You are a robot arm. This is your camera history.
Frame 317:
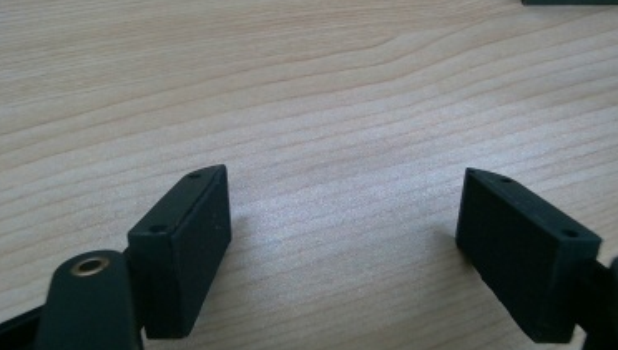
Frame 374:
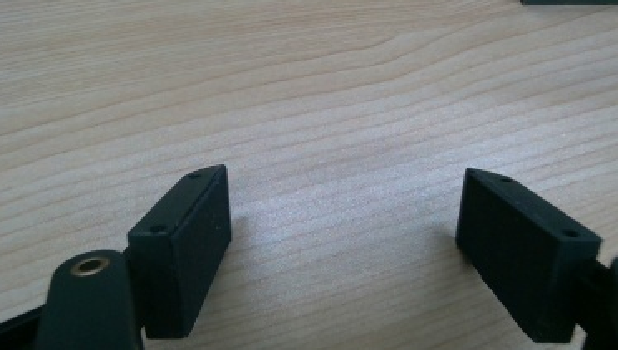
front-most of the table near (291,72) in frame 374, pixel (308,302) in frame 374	pixel (308,302) in frame 374
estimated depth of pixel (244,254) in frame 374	10.7 cm
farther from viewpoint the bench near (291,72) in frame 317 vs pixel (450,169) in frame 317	the bench near (291,72) in frame 317
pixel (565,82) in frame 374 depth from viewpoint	13.8 cm
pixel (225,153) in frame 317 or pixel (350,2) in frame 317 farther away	pixel (350,2) in frame 317
